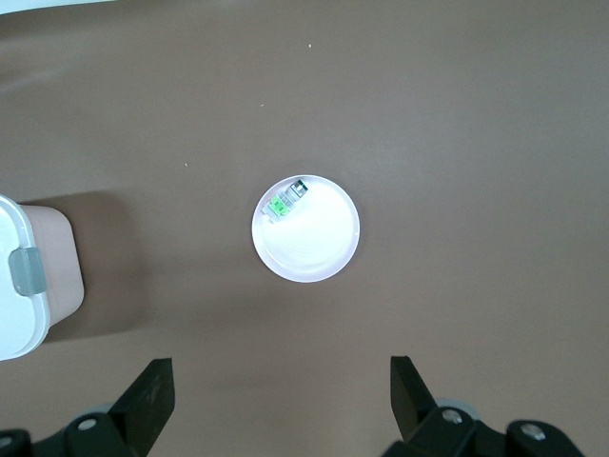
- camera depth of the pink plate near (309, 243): 0.645 m.
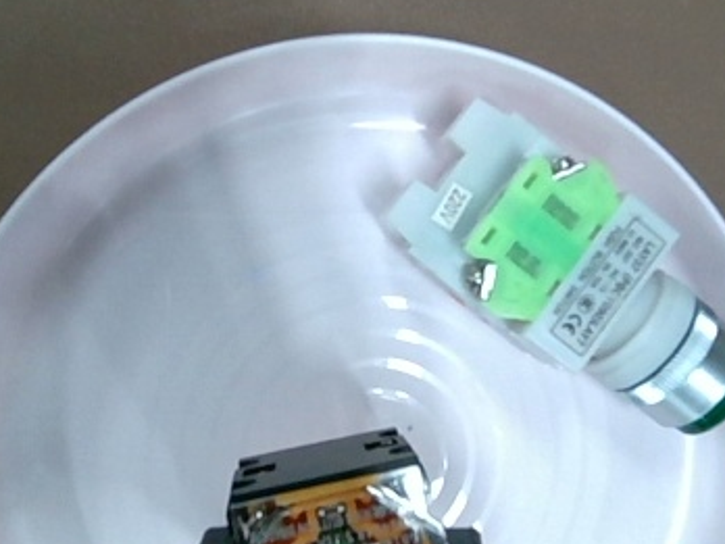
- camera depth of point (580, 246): 0.158 m.
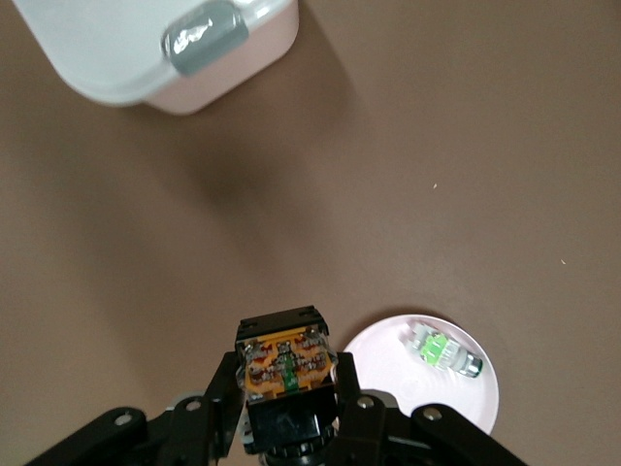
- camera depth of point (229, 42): 0.293 m.
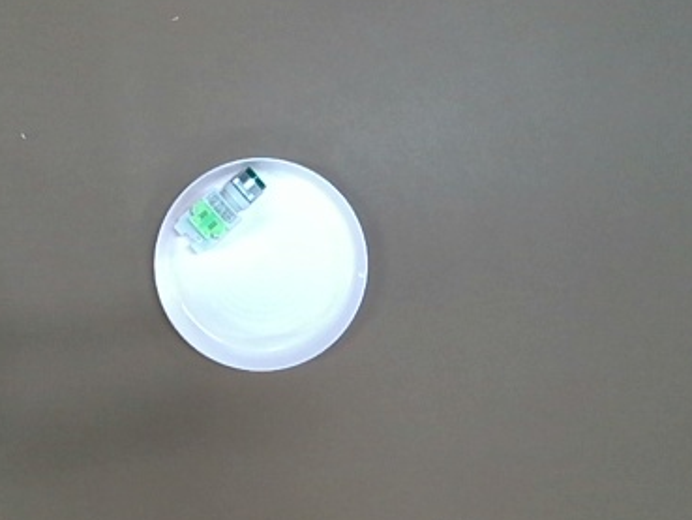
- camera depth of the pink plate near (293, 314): 0.640 m.
